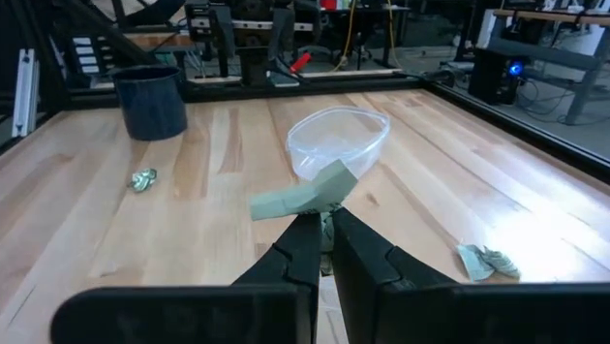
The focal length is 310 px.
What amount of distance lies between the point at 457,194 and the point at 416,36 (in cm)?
497.4

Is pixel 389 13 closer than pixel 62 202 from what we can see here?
No

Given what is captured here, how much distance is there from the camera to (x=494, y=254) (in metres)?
0.251

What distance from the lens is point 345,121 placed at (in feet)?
1.504

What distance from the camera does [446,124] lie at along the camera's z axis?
51.5cm

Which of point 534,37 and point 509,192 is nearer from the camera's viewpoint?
point 509,192

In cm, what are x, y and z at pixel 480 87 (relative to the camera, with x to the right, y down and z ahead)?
(176.6, -84.8, 317.0)

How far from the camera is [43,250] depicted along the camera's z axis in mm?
264

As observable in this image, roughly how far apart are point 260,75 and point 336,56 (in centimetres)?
371.9

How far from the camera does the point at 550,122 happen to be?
2612 mm

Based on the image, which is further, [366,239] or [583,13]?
[583,13]

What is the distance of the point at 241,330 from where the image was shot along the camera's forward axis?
1.35 inches

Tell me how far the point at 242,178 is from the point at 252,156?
0.054 metres

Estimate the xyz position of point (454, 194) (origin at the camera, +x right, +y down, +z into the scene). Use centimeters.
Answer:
(16.2, 2.4, 34.4)

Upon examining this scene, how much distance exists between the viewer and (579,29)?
2697 mm

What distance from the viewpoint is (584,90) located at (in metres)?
2.532

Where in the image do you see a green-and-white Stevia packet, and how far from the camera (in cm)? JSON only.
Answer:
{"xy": [305, 200], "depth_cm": 10.1}

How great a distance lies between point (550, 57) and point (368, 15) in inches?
71.64
